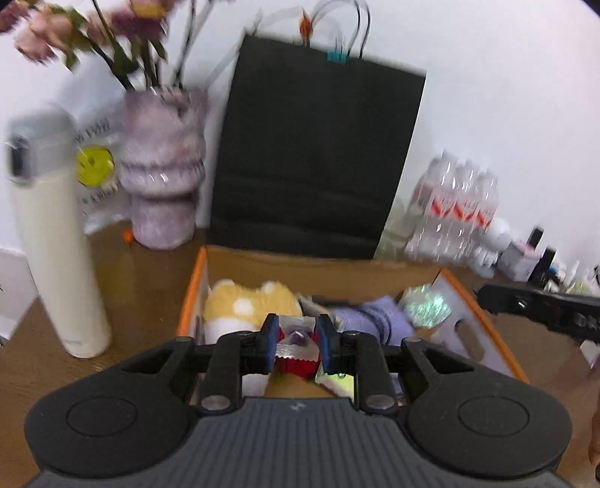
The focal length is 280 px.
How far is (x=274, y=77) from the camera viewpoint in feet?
0.990

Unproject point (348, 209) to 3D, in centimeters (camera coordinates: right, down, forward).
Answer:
(6.9, -6.0, 39.0)

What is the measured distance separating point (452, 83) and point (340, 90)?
261 mm

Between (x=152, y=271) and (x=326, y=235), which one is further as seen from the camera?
(x=326, y=235)

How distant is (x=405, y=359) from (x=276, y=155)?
316mm

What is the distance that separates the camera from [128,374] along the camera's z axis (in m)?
0.064

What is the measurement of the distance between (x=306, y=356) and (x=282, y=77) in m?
0.318

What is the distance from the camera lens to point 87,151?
1.066 feet

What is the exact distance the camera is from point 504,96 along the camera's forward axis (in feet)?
1.302

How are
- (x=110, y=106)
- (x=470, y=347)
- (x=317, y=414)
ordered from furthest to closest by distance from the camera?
(x=110, y=106) > (x=470, y=347) > (x=317, y=414)

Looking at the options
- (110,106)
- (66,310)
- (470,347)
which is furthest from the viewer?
(110,106)

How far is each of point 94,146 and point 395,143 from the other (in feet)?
1.470

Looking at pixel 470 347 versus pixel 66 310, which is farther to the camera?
pixel 470 347

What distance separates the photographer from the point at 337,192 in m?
0.377

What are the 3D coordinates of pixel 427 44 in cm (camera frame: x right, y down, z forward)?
(22.3, -36.1, 35.0)

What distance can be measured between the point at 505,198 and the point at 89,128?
845 mm

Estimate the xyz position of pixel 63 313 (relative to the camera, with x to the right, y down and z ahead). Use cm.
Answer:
(-20.7, 5.4, 17.7)

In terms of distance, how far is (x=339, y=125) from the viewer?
336 millimetres

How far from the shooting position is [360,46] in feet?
1.167

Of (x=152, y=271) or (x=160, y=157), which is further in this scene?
(x=152, y=271)

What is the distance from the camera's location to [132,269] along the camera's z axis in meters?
0.344

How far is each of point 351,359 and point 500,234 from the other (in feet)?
1.926

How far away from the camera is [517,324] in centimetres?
39.8
